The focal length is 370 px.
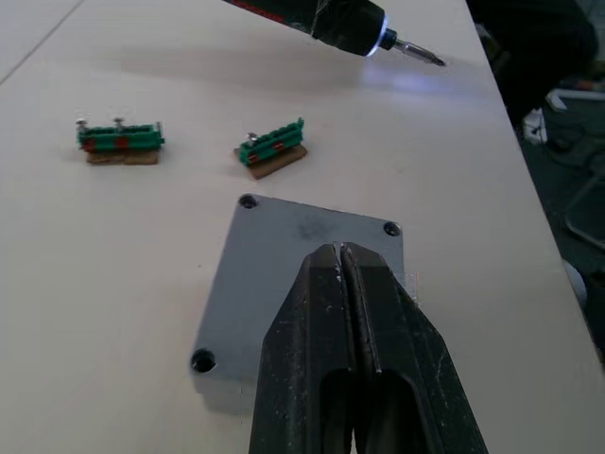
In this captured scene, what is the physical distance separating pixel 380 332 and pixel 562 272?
0.200 m

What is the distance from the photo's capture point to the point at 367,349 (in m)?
0.061

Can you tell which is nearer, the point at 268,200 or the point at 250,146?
the point at 268,200

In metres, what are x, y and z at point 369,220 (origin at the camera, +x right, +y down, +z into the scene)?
(0.027, -0.002, 0.150)

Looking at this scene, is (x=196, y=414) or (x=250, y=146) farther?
(x=250, y=146)

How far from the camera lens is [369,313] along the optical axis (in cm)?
6.5

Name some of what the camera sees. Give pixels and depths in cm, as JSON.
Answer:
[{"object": "flat grey lid", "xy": [283, 259], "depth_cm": 13.5}]

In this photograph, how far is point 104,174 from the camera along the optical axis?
0.215 metres

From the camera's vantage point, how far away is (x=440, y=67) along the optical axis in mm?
310

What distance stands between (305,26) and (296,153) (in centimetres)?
11.4

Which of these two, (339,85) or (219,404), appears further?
(339,85)

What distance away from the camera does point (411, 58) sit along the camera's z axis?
31.0 cm

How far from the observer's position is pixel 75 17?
11.86 inches

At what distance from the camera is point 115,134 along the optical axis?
8.42 inches

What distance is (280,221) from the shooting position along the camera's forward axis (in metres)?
0.148

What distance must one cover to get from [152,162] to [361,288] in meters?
0.191

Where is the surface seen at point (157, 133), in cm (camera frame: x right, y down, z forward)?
(-8.7, -5.5, 22.2)

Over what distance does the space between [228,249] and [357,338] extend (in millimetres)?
86
